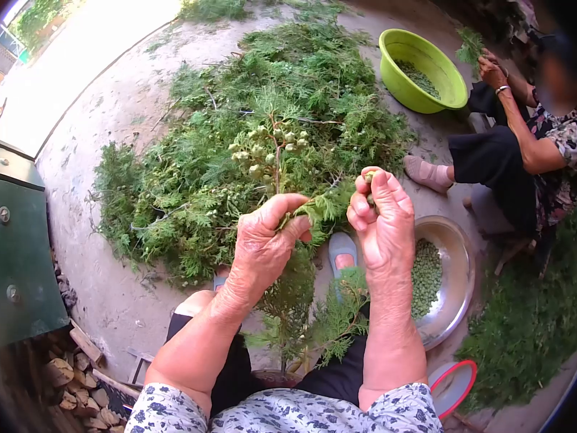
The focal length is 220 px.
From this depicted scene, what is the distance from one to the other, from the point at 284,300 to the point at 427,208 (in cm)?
68.3

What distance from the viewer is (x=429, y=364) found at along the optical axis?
26.98 inches

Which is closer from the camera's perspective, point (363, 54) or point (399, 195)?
point (399, 195)

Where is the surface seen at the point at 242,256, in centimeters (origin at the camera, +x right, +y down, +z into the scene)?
(-4.7, 4.1, 21.9)

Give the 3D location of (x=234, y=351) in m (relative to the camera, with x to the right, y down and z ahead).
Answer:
(-0.106, 0.270, 0.376)

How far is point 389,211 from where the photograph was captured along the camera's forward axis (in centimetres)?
21.8

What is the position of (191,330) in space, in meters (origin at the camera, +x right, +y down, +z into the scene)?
(-0.114, 0.137, 0.222)

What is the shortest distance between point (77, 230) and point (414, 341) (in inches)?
49.75

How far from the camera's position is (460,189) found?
790 millimetres

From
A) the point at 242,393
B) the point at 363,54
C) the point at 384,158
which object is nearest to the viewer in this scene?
the point at 242,393

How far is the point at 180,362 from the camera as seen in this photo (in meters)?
0.20

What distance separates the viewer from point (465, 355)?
26.74 inches

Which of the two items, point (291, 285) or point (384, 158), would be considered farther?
point (384, 158)

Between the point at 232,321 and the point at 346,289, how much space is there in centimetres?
20.6

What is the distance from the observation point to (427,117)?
2.631 feet

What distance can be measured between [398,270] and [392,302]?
4.1 cm

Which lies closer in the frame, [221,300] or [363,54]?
[221,300]

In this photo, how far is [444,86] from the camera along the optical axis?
2.464ft

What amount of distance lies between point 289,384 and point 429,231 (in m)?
0.69

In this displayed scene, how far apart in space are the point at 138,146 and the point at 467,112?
1539 millimetres

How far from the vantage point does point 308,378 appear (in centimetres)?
39.9

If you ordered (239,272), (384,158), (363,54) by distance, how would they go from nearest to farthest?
(239,272), (384,158), (363,54)

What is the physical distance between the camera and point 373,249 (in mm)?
234
